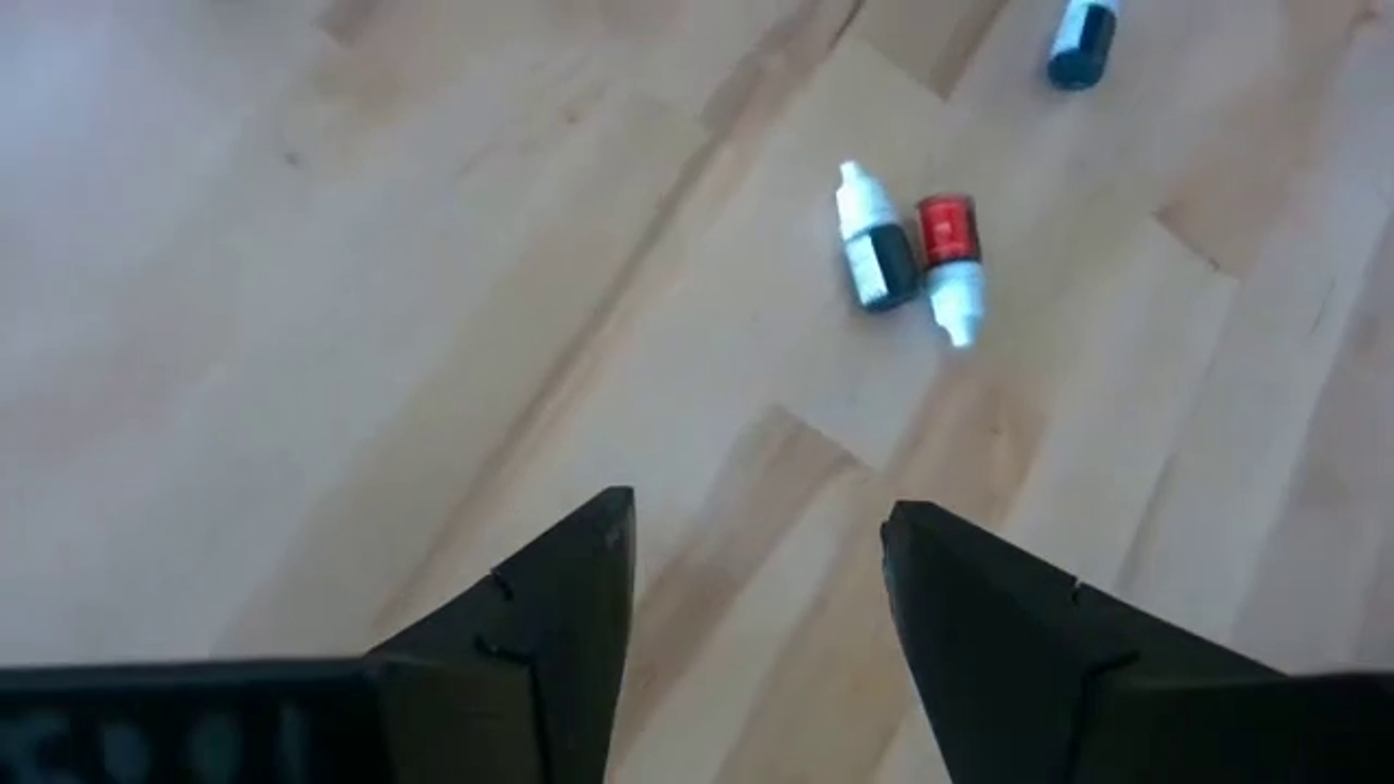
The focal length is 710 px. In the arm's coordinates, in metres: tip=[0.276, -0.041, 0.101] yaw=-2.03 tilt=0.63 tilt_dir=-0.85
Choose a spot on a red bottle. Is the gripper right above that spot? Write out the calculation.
Red bottle: pixel (946, 260)
Going straight down, the gripper lands at: (639, 546)
Offset right in the picture ≈ 0.096 m
Offset up in the picture ≈ 0.092 m
Picture right, in the arm's axes = (cos(yaw), sin(yaw)) = (cos(-2.03), sin(-2.03)) = (-0.443, -0.896)
Picture up, in the arm's axes = (-sin(yaw), cos(yaw)) = (0.896, -0.443)
Move = offset right × picture right + offset up × picture up = 0.096 × (-0.443, -0.896) + 0.092 × (0.896, -0.443) = (0.040, -0.127) m
Goal = tip + move = (0.276, -0.041) + (0.040, -0.127) = (0.316, -0.168) m
Distance to move = √(0.040² + (-0.127)²) = 0.133 m
Lined up (within 0.02 m)? 0.133 ≥ 0.02, so no
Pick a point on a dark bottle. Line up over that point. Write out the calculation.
Dark bottle: pixel (876, 240)
Going straight down, the gripper lands at: (639, 546)
Offset right in the picture ≈ 0.072 m
Offset up in the picture ≈ 0.097 m
Picture right, in the arm's axes = (cos(yaw), sin(yaw)) = (cos(-2.03), sin(-2.03)) = (-0.443, -0.896)
Picture up, in the arm's axes = (-sin(yaw), cos(yaw)) = (0.896, -0.443)
Move = offset right × picture right + offset up × picture up = 0.072 × (-0.443, -0.896) + 0.097 × (0.896, -0.443) = (0.055, -0.107) m
Goal = tip + move = (0.276, -0.041) + (0.055, -0.107) = (0.331, -0.148) m
Distance to move = √(0.055² + (-0.107)²) = 0.120 m
Lined up before the move (within 0.02 m)? 0.120 ≥ 0.02, so no
